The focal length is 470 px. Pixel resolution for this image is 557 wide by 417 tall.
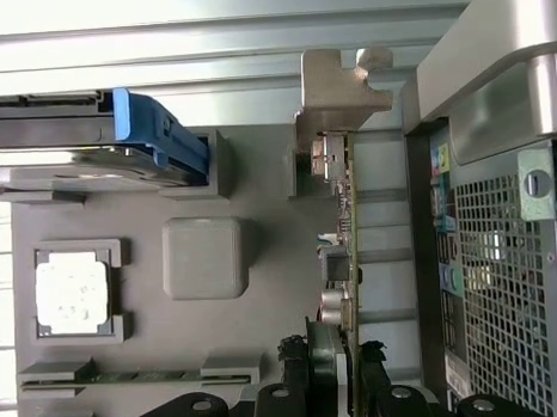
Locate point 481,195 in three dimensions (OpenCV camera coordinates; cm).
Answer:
(9.5, -0.6, 21.6)

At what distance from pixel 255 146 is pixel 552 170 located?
0.190 m

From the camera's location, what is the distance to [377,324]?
12.09 inches

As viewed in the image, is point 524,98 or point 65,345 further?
point 65,345

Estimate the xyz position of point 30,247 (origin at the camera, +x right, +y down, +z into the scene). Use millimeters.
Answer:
(-156, 25, 304)

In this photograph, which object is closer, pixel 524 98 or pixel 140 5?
pixel 524 98

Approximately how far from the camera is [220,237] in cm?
16.5

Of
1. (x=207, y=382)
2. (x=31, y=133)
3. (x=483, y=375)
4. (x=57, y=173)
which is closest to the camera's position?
(x=31, y=133)

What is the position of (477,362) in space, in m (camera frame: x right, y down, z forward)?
(0.102, 0.079, 0.234)

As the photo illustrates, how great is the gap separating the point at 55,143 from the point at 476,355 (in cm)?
21.5

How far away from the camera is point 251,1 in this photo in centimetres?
31.5

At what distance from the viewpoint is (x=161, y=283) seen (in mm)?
307

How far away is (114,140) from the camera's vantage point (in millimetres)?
159

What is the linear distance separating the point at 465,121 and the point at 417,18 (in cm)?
11.2

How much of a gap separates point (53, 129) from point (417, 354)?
0.251 metres

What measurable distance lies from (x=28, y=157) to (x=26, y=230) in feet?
0.550

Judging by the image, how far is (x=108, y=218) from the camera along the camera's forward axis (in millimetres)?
308

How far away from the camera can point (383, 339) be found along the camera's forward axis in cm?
30.6

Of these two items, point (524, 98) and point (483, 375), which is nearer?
point (524, 98)

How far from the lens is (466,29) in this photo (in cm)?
18.2

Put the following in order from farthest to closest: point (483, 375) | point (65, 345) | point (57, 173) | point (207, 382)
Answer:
point (65, 345) > point (207, 382) > point (483, 375) > point (57, 173)

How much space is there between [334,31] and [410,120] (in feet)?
0.278

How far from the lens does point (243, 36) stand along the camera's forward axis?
0.315 metres
